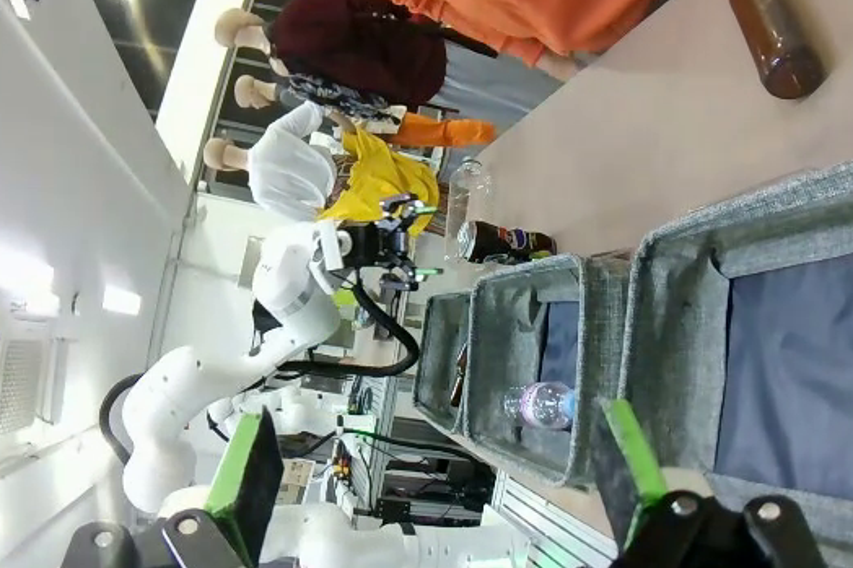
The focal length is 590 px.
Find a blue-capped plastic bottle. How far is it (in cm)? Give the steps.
Pixel: (542, 406)
Opposite edges: (539, 383), (539, 427)
Apparent span = 427 - 383 = 44 px
Real span: about 5.1 cm
Depth = focal length * real span / apparent span = 590 * 5.1 / 44 = 68.4 cm
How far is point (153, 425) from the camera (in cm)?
81.6
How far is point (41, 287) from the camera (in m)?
2.739
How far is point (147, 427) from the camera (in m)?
0.812
